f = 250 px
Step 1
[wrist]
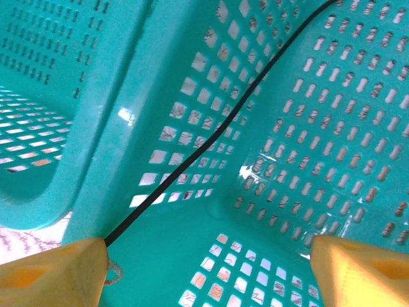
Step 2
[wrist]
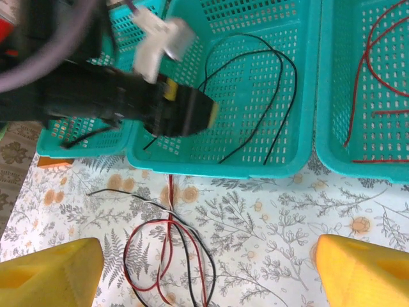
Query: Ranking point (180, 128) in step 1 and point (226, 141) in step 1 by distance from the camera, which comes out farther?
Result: Point (226, 141) in step 1
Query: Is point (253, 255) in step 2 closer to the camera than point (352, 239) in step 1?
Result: Nope
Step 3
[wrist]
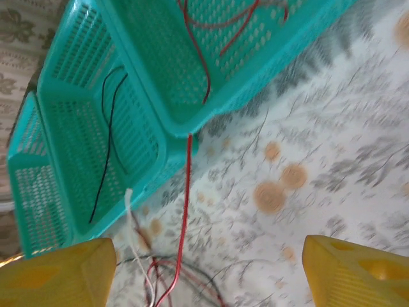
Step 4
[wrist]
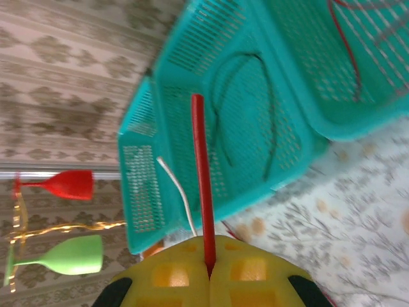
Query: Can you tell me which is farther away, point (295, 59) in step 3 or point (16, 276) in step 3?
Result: Point (295, 59) in step 3
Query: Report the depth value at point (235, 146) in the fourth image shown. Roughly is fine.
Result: Approx. 18 inches
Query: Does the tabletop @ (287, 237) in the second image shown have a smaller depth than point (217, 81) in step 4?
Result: Yep
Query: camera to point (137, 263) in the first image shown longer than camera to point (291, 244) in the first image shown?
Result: Nope
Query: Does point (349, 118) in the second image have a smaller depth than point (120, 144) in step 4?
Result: Yep
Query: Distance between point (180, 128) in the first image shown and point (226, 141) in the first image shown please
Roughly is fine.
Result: Approx. 2 inches
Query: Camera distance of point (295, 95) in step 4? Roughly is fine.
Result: Approx. 10 inches
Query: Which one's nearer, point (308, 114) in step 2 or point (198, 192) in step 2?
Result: Point (308, 114) in step 2
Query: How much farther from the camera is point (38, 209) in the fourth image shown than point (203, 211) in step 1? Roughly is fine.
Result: 24 inches
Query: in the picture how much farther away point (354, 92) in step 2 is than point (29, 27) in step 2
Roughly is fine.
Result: Approx. 6 inches
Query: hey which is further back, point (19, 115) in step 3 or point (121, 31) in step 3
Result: Point (19, 115) in step 3
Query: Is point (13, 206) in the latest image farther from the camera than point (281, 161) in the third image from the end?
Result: Yep
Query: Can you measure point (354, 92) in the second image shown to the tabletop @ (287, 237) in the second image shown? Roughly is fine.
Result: Approx. 9 inches
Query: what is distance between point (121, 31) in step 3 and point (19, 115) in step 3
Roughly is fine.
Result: Approx. 17 inches
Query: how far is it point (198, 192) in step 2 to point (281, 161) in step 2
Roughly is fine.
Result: Approx. 6 inches
